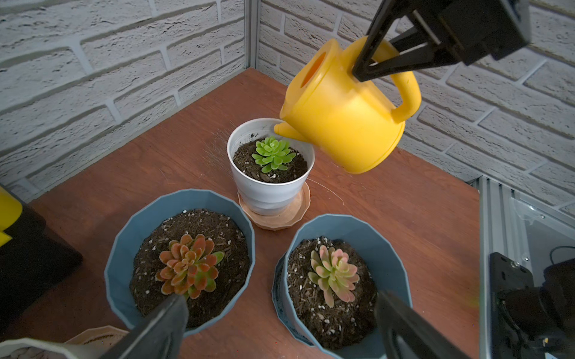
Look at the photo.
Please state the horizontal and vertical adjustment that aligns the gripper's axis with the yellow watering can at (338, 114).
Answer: 5.8 centimeters right, 5.5 centimeters up
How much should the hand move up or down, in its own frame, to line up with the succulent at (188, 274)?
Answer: 8.8 centimeters down
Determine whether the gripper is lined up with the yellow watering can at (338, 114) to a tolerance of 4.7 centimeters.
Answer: No
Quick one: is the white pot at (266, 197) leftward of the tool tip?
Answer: Yes
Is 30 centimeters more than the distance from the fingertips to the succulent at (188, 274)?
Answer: Yes
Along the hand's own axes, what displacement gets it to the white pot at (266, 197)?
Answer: 2.4 centimeters left, 6.3 centimeters down, 19.8 centimeters forward
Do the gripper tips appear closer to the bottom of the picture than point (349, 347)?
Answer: No
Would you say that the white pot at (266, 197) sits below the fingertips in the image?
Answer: No
